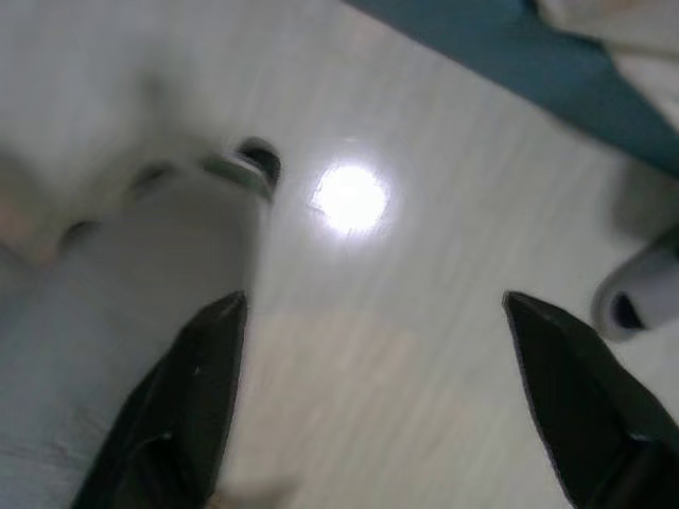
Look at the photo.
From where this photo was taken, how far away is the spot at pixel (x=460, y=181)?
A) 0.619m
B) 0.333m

A) 0.619m

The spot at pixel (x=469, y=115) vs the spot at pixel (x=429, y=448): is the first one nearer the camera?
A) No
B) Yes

B) Yes

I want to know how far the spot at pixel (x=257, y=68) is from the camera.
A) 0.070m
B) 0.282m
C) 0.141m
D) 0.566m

D) 0.566m

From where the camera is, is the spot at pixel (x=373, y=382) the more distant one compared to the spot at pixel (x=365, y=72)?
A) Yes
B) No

A) Yes

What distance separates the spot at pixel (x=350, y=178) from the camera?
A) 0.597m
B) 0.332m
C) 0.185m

A) 0.597m

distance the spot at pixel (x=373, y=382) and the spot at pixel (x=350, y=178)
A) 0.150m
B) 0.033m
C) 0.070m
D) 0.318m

D) 0.318m

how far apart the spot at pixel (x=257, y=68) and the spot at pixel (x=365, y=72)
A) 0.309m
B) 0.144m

B) 0.144m

